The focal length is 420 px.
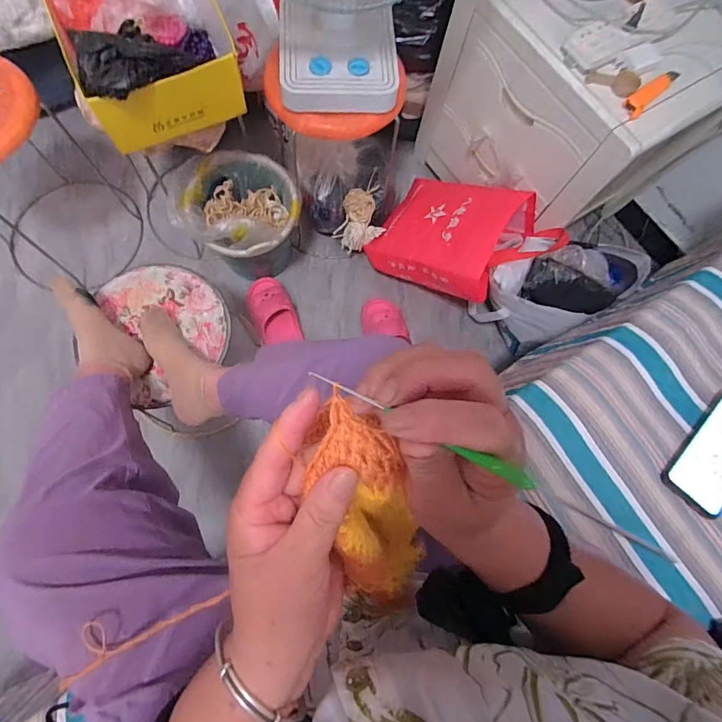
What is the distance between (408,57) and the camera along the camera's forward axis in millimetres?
1095

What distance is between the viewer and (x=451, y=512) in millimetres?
208

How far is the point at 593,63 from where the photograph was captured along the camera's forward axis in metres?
0.792

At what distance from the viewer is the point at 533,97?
0.874 m

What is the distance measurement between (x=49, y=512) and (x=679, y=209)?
1.521 meters

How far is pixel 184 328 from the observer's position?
79.6cm

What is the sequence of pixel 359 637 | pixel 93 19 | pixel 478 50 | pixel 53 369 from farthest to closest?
pixel 53 369
pixel 478 50
pixel 93 19
pixel 359 637

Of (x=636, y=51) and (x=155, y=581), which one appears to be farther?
(x=636, y=51)

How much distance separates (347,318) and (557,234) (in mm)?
534

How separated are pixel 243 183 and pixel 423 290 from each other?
1.749 ft

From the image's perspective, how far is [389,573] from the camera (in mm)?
329

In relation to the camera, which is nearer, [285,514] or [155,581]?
[285,514]

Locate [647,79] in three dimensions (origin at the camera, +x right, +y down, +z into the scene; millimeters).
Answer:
(532, -527, 797)

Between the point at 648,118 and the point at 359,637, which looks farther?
the point at 648,118

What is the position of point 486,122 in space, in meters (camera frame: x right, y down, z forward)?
(0.294, -0.571, 1.000)

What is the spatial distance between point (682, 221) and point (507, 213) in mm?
627

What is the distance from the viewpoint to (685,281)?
673 millimetres

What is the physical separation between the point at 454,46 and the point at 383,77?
336 mm

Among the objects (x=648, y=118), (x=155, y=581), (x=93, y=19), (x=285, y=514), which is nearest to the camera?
(x=285, y=514)

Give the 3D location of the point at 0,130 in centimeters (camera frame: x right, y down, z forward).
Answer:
(-66.7, -42.5, 72.8)

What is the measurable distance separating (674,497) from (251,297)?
36.73 inches

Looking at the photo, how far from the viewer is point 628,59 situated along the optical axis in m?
0.799

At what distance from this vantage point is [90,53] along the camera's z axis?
2.040 feet
